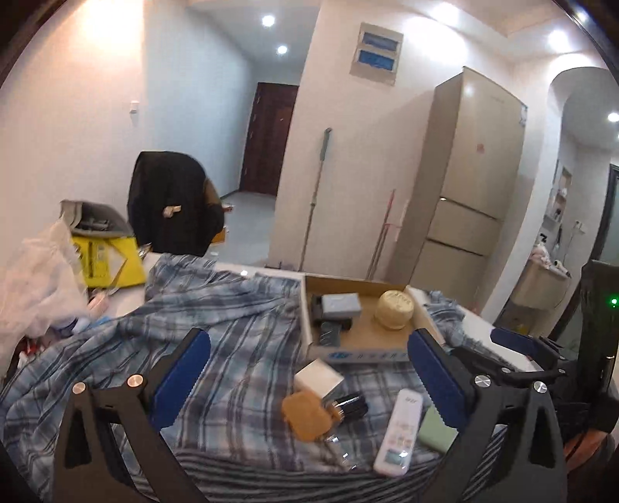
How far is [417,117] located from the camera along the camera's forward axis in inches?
52.95

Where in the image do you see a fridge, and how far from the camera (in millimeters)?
(471, 174), 1031 millimeters

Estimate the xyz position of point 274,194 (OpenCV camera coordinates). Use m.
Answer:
(-0.665, -1.248, 4.293)

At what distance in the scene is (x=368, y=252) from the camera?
5.924ft

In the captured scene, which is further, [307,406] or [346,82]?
[346,82]

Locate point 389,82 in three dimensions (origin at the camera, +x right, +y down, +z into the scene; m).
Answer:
(0.562, -1.257, 1.259)

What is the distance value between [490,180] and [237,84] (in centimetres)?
355.1

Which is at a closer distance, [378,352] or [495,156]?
[378,352]

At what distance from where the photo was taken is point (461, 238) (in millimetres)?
1194

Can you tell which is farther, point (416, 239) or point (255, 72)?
point (255, 72)

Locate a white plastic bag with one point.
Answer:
(35, 286)

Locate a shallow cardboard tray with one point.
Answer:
[386,288]

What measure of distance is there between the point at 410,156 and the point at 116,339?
1.805m

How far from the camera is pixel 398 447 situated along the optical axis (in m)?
0.198

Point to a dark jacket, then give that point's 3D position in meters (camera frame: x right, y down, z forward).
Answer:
(174, 201), at (-0.808, -0.357, 1.223)

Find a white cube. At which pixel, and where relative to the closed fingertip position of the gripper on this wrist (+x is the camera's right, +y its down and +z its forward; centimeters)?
[318,377], offset (1.2, 11.7, 15.4)

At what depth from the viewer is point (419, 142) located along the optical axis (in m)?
1.424

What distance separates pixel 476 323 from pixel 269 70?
15.490ft

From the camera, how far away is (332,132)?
147.1 cm

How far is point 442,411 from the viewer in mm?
66

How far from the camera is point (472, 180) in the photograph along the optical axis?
3.423ft

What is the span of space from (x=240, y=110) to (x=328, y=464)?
425.4cm

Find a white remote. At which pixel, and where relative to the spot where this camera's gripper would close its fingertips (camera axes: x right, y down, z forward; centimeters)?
[398,433], offset (10.8, 17.5, 8.7)
